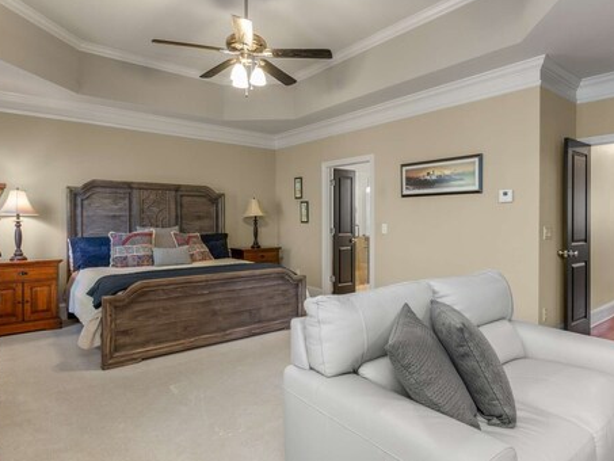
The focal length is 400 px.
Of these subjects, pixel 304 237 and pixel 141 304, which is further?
pixel 304 237

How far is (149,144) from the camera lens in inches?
229

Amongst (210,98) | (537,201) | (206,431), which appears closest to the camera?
(206,431)

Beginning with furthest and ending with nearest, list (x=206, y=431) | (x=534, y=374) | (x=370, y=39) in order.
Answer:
(x=370, y=39)
(x=206, y=431)
(x=534, y=374)

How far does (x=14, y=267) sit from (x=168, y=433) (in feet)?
10.5

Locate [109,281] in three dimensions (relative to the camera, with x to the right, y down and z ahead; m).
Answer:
(-1.76, 0.45, 3.74)

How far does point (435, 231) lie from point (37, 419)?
388 centimetres

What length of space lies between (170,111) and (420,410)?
17.1 feet

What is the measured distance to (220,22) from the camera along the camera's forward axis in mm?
4009

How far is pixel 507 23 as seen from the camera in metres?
3.28

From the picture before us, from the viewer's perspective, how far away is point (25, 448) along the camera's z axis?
7.81ft

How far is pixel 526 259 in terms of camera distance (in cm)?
378

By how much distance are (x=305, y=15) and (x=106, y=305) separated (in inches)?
126

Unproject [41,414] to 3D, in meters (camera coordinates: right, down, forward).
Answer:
(-1.72, 1.19, 2.78)

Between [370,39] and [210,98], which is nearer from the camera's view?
[370,39]

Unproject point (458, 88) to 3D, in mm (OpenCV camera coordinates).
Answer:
(1644, -1533, 4240)

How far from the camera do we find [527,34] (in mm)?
3127

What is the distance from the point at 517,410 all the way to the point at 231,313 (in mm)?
3054

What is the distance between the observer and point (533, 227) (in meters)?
3.72

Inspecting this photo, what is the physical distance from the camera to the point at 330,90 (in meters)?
5.11

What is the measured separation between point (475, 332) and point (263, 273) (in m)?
2.98

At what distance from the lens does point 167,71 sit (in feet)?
17.4

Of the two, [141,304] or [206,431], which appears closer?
[206,431]
